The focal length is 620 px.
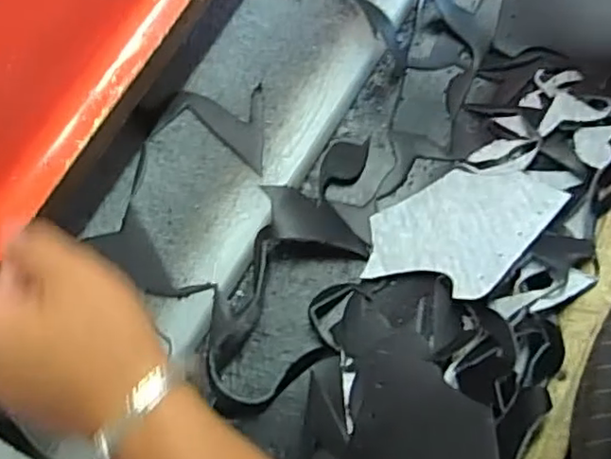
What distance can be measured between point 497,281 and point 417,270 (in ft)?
0.195

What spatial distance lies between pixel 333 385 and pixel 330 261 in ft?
0.301

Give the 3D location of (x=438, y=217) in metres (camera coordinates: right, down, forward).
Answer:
(0.097, -0.009, 0.454)

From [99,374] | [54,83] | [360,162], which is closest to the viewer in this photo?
[99,374]

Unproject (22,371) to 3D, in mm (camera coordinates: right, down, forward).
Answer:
(-121, 60, 264)

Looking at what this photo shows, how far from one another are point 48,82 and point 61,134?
0.106 feet

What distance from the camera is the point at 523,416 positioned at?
1.165ft

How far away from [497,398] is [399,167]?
0.190 meters

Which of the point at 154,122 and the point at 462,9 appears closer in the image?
the point at 154,122

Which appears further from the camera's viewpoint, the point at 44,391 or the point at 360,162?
the point at 360,162

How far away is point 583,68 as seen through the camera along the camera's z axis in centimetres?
47.2

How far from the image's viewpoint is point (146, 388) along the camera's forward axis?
0.258m

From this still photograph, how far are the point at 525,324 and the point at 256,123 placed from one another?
0.232 meters

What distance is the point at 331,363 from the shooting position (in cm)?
43.4

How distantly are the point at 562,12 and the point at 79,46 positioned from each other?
0.373 metres

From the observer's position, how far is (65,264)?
283mm

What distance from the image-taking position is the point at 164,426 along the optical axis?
259 millimetres

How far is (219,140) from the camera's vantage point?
45.8 cm

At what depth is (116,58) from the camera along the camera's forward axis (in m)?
0.398

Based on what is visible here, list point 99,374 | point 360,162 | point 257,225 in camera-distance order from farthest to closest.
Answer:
1. point 360,162
2. point 257,225
3. point 99,374

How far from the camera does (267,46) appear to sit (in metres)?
0.481

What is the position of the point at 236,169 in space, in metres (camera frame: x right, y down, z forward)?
(-0.050, -0.044, 0.450)

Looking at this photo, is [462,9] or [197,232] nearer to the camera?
[197,232]
